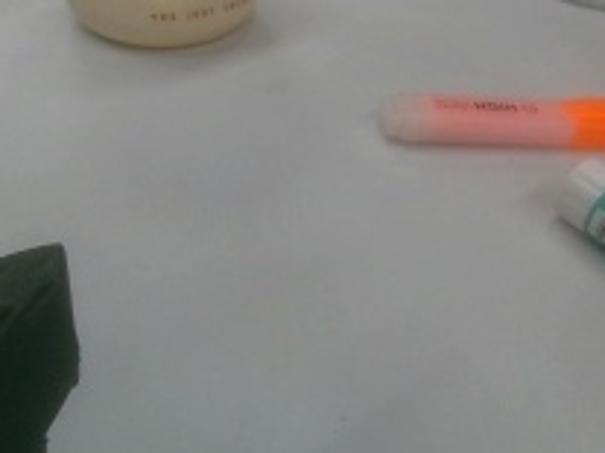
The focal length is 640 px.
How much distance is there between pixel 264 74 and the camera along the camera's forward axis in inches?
12.27

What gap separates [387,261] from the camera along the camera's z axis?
0.22m

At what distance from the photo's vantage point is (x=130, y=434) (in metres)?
0.17

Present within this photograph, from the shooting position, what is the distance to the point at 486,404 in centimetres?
18.2

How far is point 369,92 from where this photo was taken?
306 millimetres

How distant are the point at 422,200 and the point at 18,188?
0.15 metres

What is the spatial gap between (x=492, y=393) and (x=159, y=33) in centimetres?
23.0

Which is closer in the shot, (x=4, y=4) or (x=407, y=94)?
(x=407, y=94)

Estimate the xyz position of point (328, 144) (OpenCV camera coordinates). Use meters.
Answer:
(0.011, -0.035, 0.272)

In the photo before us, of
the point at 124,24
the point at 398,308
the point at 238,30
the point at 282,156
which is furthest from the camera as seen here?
the point at 238,30

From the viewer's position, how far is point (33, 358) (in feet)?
0.26

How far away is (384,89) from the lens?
310 millimetres

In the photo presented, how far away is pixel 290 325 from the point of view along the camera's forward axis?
0.651 feet

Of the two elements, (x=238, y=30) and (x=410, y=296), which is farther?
(x=238, y=30)

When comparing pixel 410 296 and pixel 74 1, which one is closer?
pixel 410 296

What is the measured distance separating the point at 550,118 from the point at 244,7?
16.3 cm

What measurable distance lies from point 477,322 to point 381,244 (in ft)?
0.15

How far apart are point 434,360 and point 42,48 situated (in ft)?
0.81

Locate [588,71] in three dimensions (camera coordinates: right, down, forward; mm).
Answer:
(151, -82, 337)

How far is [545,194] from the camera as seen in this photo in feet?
0.84

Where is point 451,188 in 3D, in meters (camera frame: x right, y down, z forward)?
(0.060, -0.015, 0.255)

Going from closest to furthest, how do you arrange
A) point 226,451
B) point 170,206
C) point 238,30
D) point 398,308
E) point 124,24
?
point 226,451 → point 398,308 → point 170,206 → point 124,24 → point 238,30

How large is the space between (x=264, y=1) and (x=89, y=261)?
222 mm
